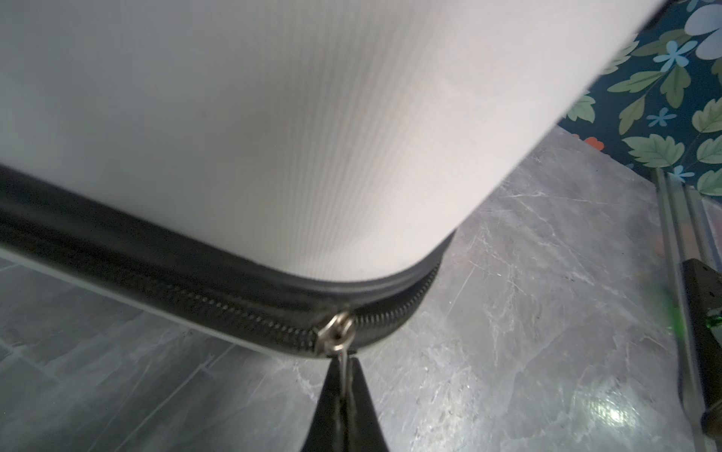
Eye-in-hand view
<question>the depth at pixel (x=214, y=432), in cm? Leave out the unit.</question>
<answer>13.9</answer>
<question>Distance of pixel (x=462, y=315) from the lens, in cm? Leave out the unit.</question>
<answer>21.0</answer>
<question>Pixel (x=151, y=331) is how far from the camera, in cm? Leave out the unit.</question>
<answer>15.7</answer>
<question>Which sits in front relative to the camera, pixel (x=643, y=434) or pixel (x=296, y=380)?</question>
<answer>pixel (x=296, y=380)</answer>
